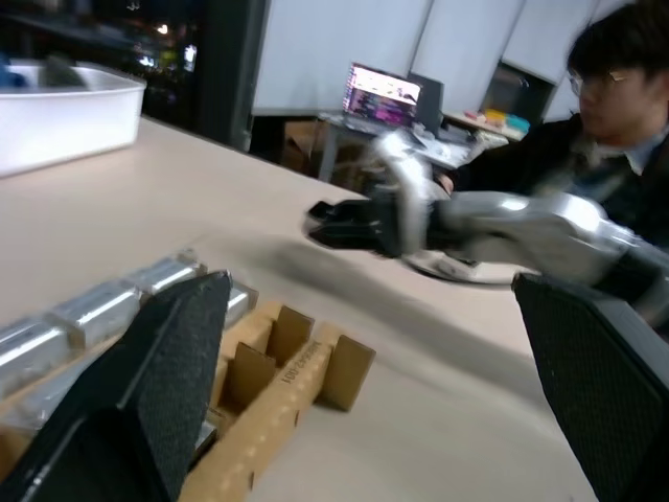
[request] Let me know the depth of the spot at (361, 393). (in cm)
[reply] 28.5 centimeters
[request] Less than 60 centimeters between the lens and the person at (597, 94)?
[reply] no
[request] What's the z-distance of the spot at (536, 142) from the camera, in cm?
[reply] 99.3 centimeters
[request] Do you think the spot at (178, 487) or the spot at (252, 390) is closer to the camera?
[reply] the spot at (178, 487)
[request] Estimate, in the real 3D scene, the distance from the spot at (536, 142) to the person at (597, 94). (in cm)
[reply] 17.6 centimeters
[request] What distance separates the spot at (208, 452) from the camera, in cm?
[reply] 18.2 centimeters
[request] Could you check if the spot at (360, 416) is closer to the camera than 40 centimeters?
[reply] yes
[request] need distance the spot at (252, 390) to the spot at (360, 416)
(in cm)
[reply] 7.6 centimeters
